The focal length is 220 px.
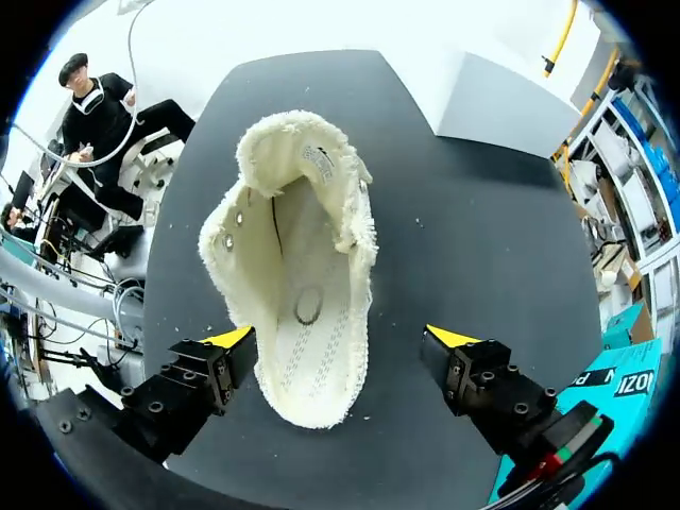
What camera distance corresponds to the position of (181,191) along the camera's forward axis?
0.234 meters

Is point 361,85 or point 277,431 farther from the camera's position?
point 361,85

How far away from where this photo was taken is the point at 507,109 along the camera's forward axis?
0.656 ft

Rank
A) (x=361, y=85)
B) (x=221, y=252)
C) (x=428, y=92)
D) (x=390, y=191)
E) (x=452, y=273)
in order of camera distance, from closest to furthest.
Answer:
(x=221, y=252) → (x=452, y=273) → (x=390, y=191) → (x=428, y=92) → (x=361, y=85)

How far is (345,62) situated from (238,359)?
54.4 centimetres

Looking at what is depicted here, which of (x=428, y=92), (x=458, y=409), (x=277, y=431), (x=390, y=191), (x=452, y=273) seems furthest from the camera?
(x=428, y=92)

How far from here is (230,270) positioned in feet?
0.372

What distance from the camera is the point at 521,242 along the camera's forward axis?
211 millimetres

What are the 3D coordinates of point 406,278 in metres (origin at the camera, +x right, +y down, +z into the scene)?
(0.059, 0.024, 0.197)

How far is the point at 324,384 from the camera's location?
0.153m

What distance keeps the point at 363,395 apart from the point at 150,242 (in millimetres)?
962

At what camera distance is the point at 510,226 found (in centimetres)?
21.8

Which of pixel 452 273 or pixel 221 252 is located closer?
pixel 221 252

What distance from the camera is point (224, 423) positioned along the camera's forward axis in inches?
5.71

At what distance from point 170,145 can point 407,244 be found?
2031 millimetres

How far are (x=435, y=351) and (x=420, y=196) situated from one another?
0.180 m

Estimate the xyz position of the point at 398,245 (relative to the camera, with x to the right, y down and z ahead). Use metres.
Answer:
(0.054, -0.006, 0.208)

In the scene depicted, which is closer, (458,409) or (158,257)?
(458,409)

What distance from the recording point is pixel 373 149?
0.252 metres

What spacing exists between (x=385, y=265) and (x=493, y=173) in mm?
216

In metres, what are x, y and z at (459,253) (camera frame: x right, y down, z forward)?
(0.120, 0.001, 0.206)

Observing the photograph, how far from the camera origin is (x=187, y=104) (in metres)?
1.099

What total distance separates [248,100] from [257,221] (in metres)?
0.307
